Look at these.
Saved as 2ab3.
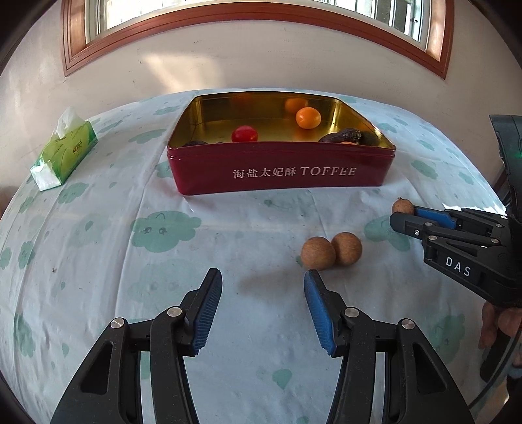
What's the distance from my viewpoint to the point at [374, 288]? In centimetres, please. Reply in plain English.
The point at [374, 288] sits 12.8 cm from the camera.
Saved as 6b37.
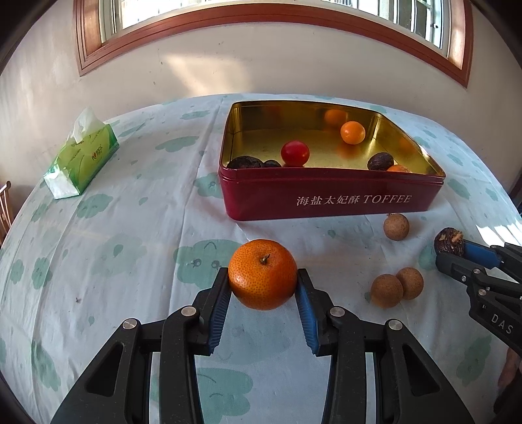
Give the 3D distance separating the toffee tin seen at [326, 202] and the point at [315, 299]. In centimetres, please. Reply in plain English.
A string stretched from the toffee tin seen at [326, 202] to the point at [315, 299] would measure 9.4 cm.
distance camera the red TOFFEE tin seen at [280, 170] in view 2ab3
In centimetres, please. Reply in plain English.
As far as I can tell, the red TOFFEE tin seen at [280, 170] in view 2ab3 is 17.4 cm from the camera.
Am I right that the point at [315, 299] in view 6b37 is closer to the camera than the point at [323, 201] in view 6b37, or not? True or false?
true
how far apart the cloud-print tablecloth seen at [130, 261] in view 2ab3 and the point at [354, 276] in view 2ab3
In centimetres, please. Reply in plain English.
Going straight from the cloud-print tablecloth seen at [130, 261] in view 2ab3 to the point at [354, 276] in view 2ab3 covers 17.6 cm.
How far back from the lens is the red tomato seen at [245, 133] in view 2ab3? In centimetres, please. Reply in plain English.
In camera coordinates, the red tomato seen at [245, 133] in view 2ab3 has a depth of 21.9 cm.
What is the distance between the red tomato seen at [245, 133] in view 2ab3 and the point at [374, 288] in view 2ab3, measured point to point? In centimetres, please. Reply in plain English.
Measured point to point, the red tomato seen at [245, 133] in view 2ab3 and the point at [374, 288] in view 2ab3 are 20.6 cm apart.
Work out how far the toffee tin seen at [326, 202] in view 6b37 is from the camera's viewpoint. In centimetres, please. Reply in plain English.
The distance between the lens and the toffee tin seen at [326, 202] in view 6b37 is 15.9 cm.
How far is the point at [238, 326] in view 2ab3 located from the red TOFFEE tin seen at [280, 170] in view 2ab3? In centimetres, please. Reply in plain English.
A string stretched from the point at [238, 326] in view 2ab3 to the red TOFFEE tin seen at [280, 170] in view 2ab3 would measure 13.1 cm.
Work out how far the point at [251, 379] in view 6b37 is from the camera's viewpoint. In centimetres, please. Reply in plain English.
The camera's distance to the point at [251, 379] in view 6b37 comes out to 9.2 cm.
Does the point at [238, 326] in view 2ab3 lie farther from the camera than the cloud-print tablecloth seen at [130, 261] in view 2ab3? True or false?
false
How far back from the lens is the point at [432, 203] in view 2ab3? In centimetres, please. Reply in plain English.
The depth of the point at [432, 203] in view 2ab3 is 19.3 cm.
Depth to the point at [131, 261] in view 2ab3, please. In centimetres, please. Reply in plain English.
The range from the camera to the point at [131, 261] in view 2ab3 is 13.6 cm.
